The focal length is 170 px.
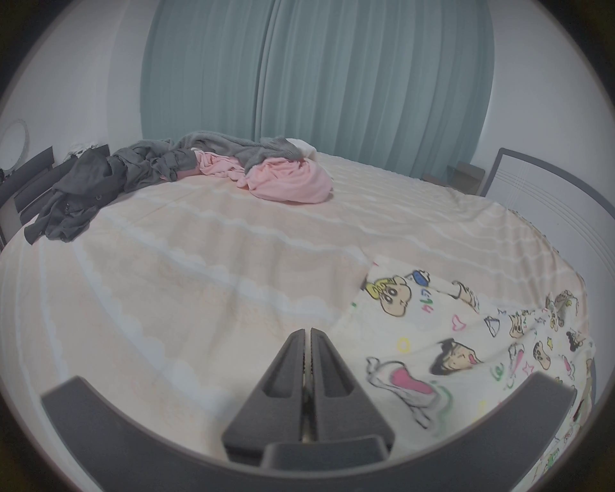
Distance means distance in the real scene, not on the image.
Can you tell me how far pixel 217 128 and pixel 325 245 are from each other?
154.0 cm

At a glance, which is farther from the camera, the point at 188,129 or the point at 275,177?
the point at 188,129

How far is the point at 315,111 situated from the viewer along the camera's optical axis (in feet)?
3.185

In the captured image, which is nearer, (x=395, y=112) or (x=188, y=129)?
(x=395, y=112)

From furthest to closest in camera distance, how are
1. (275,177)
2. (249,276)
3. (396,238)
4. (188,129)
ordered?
1. (188,129)
2. (275,177)
3. (396,238)
4. (249,276)

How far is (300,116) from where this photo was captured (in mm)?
1008

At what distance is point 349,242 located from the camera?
196mm

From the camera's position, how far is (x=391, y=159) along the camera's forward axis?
3.558 ft

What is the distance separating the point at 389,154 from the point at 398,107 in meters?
0.357

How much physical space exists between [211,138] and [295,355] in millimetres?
439

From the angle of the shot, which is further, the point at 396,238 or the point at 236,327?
the point at 396,238

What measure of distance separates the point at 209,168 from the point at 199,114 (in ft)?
4.508

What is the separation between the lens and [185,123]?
1.082 metres

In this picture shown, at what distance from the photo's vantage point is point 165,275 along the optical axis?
11.7 centimetres

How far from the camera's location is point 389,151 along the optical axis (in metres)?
1.052

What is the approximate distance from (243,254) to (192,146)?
36.8 cm

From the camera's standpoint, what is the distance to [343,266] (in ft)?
0.525

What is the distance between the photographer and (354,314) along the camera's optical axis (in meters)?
0.118

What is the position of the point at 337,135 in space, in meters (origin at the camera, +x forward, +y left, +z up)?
(1.049, -0.219, 0.801)

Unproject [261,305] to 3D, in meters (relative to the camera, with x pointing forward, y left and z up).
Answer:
(0.115, 0.032, -0.043)

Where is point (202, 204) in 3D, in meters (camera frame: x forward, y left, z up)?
(0.223, 0.157, 0.063)

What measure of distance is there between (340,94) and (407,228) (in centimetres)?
118.1

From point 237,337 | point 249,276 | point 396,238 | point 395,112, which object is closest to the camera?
point 237,337
